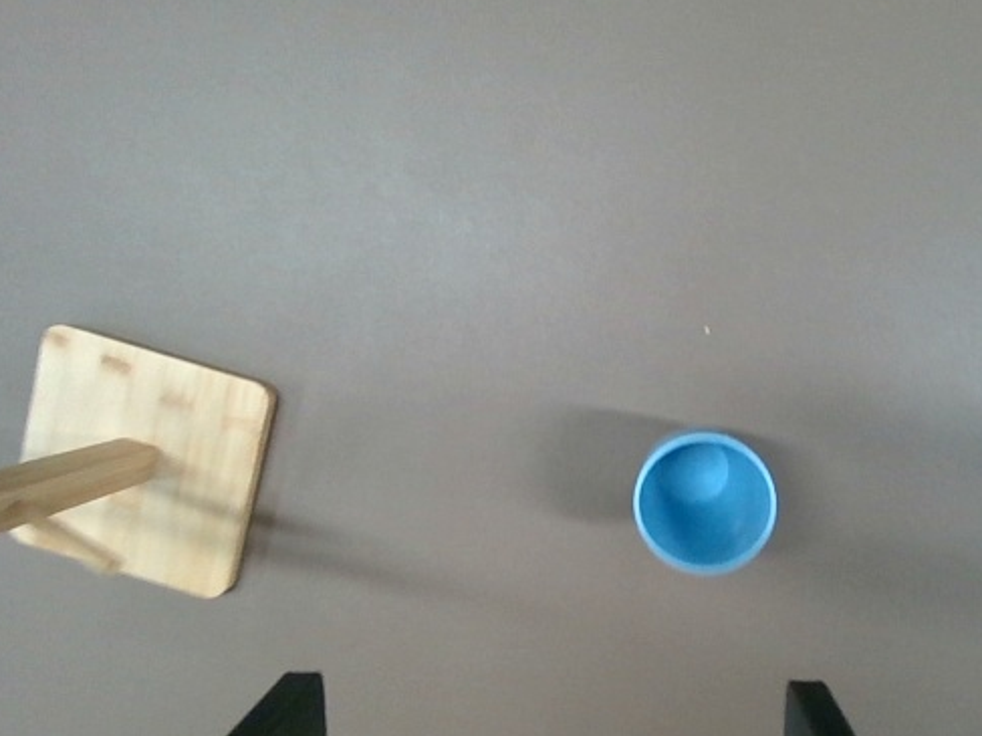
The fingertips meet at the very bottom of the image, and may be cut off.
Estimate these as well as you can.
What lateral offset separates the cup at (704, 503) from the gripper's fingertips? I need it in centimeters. 8 cm to the right
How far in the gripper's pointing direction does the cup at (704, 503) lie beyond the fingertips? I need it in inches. 14 in
